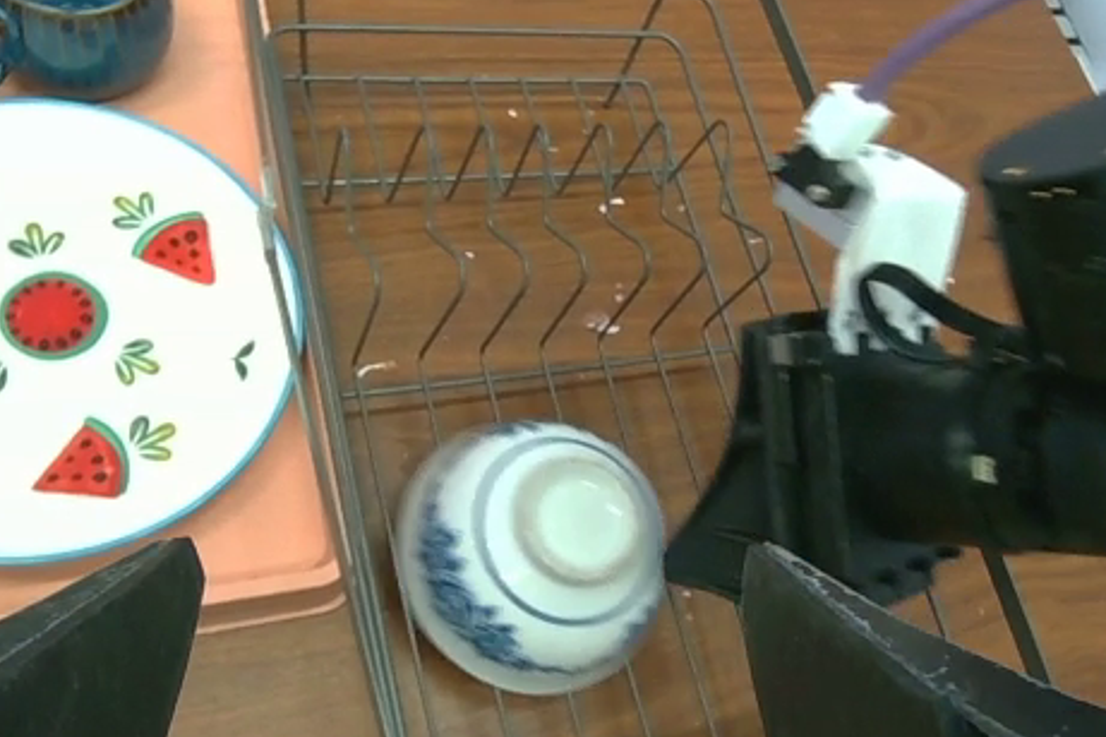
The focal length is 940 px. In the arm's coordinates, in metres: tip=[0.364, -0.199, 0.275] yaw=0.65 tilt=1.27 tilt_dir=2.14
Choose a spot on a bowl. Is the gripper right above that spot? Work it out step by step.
Bowl: at (529, 558)
Going straight down, the gripper lands at: (322, 722)
Offset right in the picture ≈ 0.067 m
Offset up in the picture ≈ 0.055 m
Picture right, in the arm's axes = (cos(yaw), sin(yaw)) = (cos(0.65), sin(0.65)) = (0.796, 0.605)
Picture up, in the arm's axes = (-sin(yaw), cos(yaw)) = (-0.605, 0.796)
Move = offset right × picture right + offset up × picture up = 0.067 × (0.796, 0.605) + 0.055 × (-0.605, 0.796) = (0.020, 0.084) m
Goal = tip + move = (0.364, -0.199) + (0.020, 0.084) = (0.384, -0.115) m
Distance to move = √(0.020² + 0.084²) = 0.086 m
Lined up (within 0.02 m)? 0.086 ≥ 0.02, so no
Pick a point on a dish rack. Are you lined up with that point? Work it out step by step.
Dish rack: at (521, 157)
Going straight down, the gripper lands at: (322, 722)
Offset right in the picture ≈ 0.083 m
Offset up in the picture ≈ 0.295 m
Picture right, in the arm's axes = (cos(yaw), sin(yaw)) = (cos(0.65), sin(0.65)) = (0.796, 0.605)
Picture up, in the arm's axes = (-sin(yaw), cos(yaw)) = (-0.605, 0.796)
Move = offset right × picture right + offset up × picture up = 0.083 × (0.796, 0.605) + 0.295 × (-0.605, 0.796) = (-0.112, 0.285) m
Goal = tip + move = (0.364, -0.199) + (-0.112, 0.285) = (0.252, 0.086) m
Distance to move = √((-0.112)² + 0.285²) = 0.306 m
Lined up (within 0.02 m)? 0.306 ≥ 0.02, so no
